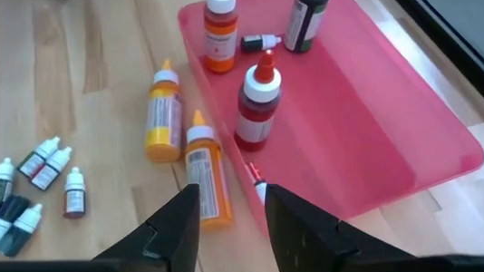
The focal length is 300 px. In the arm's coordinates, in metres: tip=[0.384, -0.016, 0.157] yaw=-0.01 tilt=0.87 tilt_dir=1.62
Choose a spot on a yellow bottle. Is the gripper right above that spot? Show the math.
Yellow bottle: pixel (203, 150)
Spot straight below the gripper: (235, 265)
Error right in the picture ≈ -0.026 m
Error up in the picture ≈ 0.094 m
Picture right, in the arm's axes = (cos(yaw), sin(yaw)) = (cos(-0.01), sin(-0.01)) = (1.000, -0.010)
Picture up, in the arm's axes = (-sin(yaw), cos(yaw)) = (0.010, 1.000)
Move = error right × picture right + error up × picture up = -0.026 × (1.000, -0.010) + 0.094 × (0.010, 1.000) = (-0.025, 0.094) m
Target = tip + move = (0.384, -0.016) + (-0.025, 0.094) = (0.359, 0.078) m
Distance to move = √((-0.025)² + 0.094²) = 0.097 m
Lined up (within 0.02 m)? 0.097 ≥ 0.02, so no
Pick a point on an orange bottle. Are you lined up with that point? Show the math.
Orange bottle: pixel (221, 15)
Spot straight below the gripper: (235, 265)
Error right in the picture ≈ -0.007 m
Error up in the picture ≈ 0.211 m
Picture right, in the arm's axes = (cos(yaw), sin(yaw)) = (cos(-0.01), sin(-0.01)) = (1.000, -0.010)
Picture up, in the arm's axes = (-sin(yaw), cos(yaw)) = (0.010, 1.000)
Move = error right × picture right + error up × picture up = -0.007 × (1.000, -0.010) + 0.211 × (0.010, 1.000) = (-0.005, 0.211) m
Target = tip + move = (0.384, -0.016) + (-0.005, 0.211) = (0.379, 0.195) m
Distance to move = √((-0.005)² + 0.211²) = 0.211 m
Lined up (within 0.02 m)? 0.211 ≥ 0.02, so no
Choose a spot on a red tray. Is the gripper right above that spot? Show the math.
Red tray: pixel (370, 141)
Spot straight below the gripper: (235, 265)
Error right in the picture ≈ 0.145 m
Error up in the picture ≈ 0.121 m
Picture right, in the arm's axes = (cos(yaw), sin(yaw)) = (cos(-0.01), sin(-0.01)) = (1.000, -0.010)
Picture up, in the arm's axes = (-sin(yaw), cos(yaw)) = (0.010, 1.000)
Move = error right × picture right + error up × picture up = 0.145 × (1.000, -0.010) + 0.121 × (0.010, 1.000) = (0.146, 0.120) m
Target = tip + move = (0.384, -0.016) + (0.146, 0.120) = (0.530, 0.104) m
Distance to move = √(0.146² + 0.120²) = 0.189 m
Lined up (within 0.02 m)? 0.189 ≥ 0.02, so no
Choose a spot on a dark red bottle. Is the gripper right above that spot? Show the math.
Dark red bottle: pixel (259, 96)
Spot straight below the gripper: (235, 265)
Error right in the picture ≈ 0.022 m
Error up in the picture ≈ 0.112 m
Picture right, in the arm's axes = (cos(yaw), sin(yaw)) = (cos(-0.01), sin(-0.01)) = (1.000, -0.010)
Picture up, in the arm's axes = (-sin(yaw), cos(yaw)) = (0.010, 1.000)
Move = error right × picture right + error up × picture up = 0.022 × (1.000, -0.010) + 0.112 × (0.010, 1.000) = (0.023, 0.112) m
Target = tip + move = (0.384, -0.016) + (0.023, 0.112) = (0.407, 0.096) m
Distance to move = √(0.023² + 0.112²) = 0.114 m
Lined up (within 0.02 m)? 0.114 ≥ 0.02, so no
